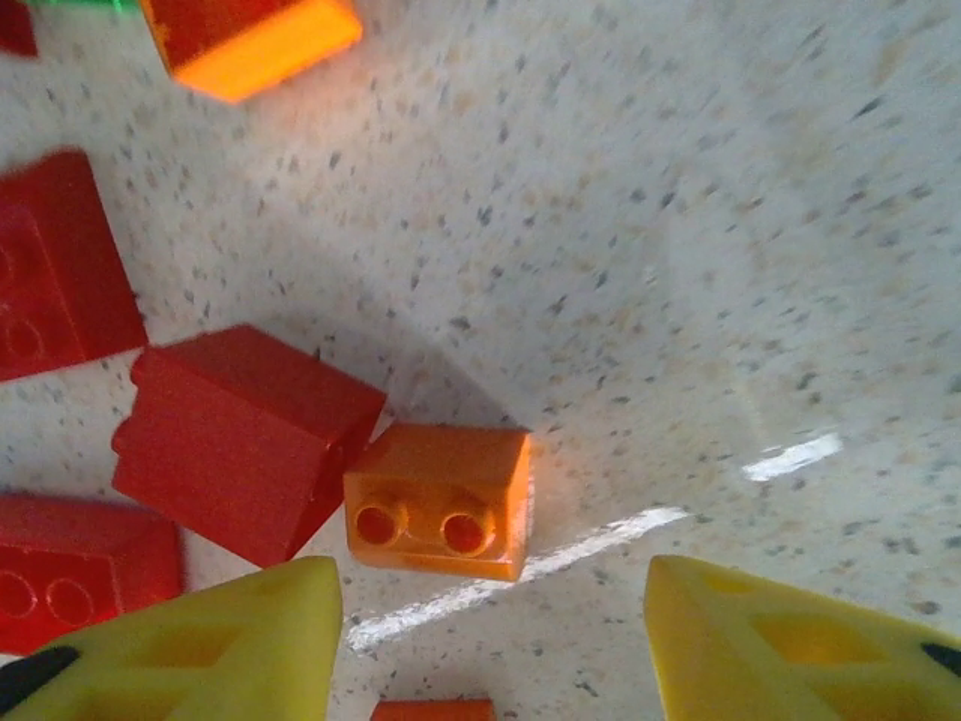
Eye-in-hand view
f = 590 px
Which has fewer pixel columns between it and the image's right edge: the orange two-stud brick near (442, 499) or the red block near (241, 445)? The orange two-stud brick
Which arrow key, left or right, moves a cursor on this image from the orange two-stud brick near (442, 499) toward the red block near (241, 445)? Left
